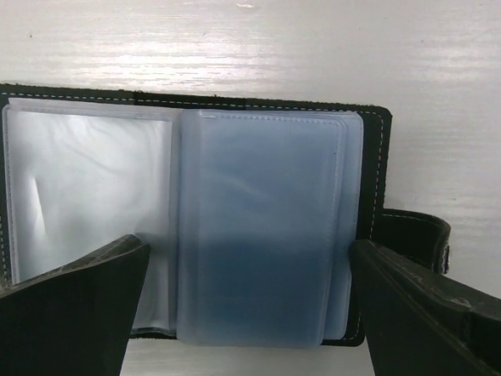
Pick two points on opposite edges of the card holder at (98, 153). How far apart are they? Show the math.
True size ≈ 10.1 cm
Opposite edges: (172, 338), (186, 96)
Apparent size = sqrt((186 - 172)^2 + (338 - 96)^2) = 242 px
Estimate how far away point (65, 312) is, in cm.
8.5
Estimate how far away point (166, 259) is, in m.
0.15
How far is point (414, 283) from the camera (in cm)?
9.5
